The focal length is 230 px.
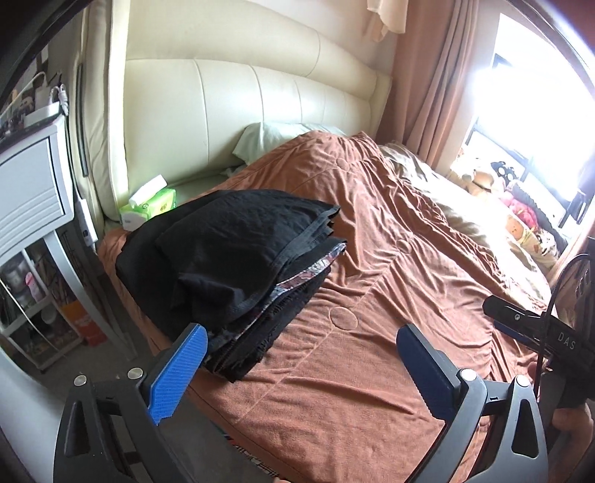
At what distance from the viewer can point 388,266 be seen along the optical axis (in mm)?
548

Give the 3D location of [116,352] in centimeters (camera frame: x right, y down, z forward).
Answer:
(-65.0, 34.1, 57.3)

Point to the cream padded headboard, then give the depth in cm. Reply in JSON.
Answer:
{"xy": [231, 112], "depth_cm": 55.4}

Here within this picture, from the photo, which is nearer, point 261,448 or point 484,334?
point 261,448

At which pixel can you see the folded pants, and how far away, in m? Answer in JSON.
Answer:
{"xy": [238, 238], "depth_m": 0.254}

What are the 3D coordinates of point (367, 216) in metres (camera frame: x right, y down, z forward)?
(0.200, -0.117, 0.629)

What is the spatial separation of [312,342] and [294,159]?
1.567 ft

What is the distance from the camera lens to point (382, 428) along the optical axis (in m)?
0.25

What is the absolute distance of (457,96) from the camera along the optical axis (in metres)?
0.91

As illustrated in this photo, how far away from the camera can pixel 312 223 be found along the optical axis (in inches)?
12.11

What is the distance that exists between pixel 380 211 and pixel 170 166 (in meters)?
0.64

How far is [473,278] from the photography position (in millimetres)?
609

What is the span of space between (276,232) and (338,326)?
0.704 feet

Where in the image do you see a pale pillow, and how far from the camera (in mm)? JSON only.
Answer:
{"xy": [268, 138], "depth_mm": 619}

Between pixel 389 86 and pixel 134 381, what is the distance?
1772 mm

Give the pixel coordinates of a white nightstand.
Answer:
(34, 186)

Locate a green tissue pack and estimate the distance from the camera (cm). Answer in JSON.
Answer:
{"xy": [153, 206], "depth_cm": 41.1}

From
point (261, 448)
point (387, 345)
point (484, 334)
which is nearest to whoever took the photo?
point (261, 448)

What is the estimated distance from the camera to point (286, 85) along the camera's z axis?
67.7cm

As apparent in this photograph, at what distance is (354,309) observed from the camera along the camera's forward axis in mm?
423

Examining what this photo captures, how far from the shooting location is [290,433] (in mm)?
232

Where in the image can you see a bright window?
(536, 86)

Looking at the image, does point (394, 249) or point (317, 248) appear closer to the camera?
point (317, 248)
